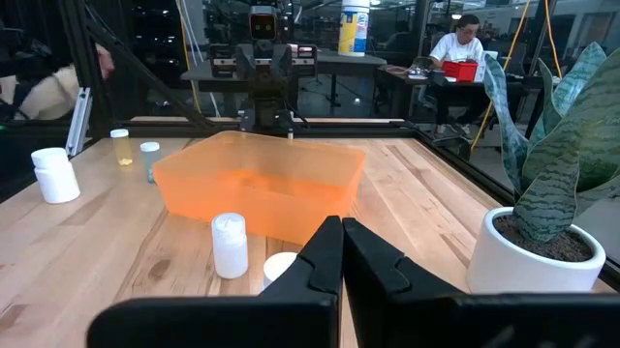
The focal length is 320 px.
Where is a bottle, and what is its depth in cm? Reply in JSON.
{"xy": [54, 173], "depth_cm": 41.5}
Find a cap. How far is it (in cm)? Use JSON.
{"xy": [149, 146], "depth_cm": 48.4}
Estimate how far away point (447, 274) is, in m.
0.337
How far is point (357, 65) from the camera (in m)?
1.240
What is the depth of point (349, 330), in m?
0.268
